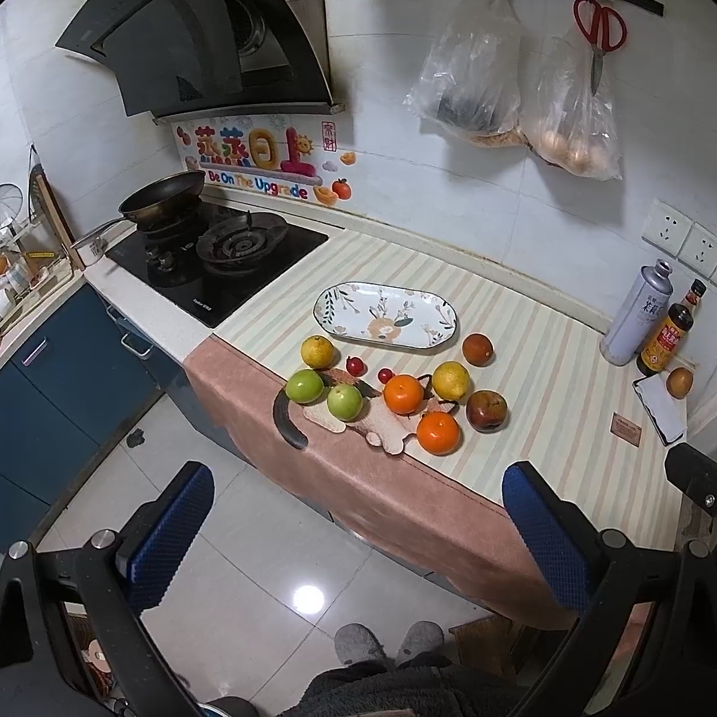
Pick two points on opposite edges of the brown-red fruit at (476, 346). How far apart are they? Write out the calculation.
True size ~ 6.4 cm
Edges: (471, 333), (484, 366)
Size in the image = sqrt((484 - 471)**2 + (366 - 333)**2) = 35 px
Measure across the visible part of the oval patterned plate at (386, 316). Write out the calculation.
True size ~ 29.2 cm
Edges: (313, 304), (459, 328)
Size in the image = sqrt((459 - 313)**2 + (328 - 304)**2) = 148 px
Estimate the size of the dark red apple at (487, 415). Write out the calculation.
True size ~ 6.6 cm
Edges: (487, 389), (487, 432)
Size in the image = 432 - 389 = 43 px
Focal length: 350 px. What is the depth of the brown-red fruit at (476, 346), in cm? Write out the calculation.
Distance from the camera = focal length * true size / size in the image = 350 * 6.4 / 35 = 64.0 cm
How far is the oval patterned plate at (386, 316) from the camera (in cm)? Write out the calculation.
Distance from the camera = focal length * true size / size in the image = 350 * 29.2 / 148 = 69.1 cm
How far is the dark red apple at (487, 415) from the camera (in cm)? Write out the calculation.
Distance from the camera = focal length * true size / size in the image = 350 * 6.6 / 43 = 53.7 cm
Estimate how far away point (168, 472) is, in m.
1.307
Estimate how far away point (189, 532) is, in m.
0.092
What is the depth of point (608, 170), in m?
0.390
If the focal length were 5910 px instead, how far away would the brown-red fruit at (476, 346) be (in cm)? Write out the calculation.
Distance from the camera = focal length * true size / size in the image = 5910 * 6.4 / 35 = 1080.7 cm
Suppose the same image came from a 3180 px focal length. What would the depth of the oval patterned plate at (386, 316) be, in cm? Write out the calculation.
Distance from the camera = focal length * true size / size in the image = 3180 * 29.2 / 148 = 627.4 cm
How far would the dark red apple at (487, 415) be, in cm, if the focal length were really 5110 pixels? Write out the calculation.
Distance from the camera = focal length * true size / size in the image = 5110 * 6.6 / 43 = 784.3 cm
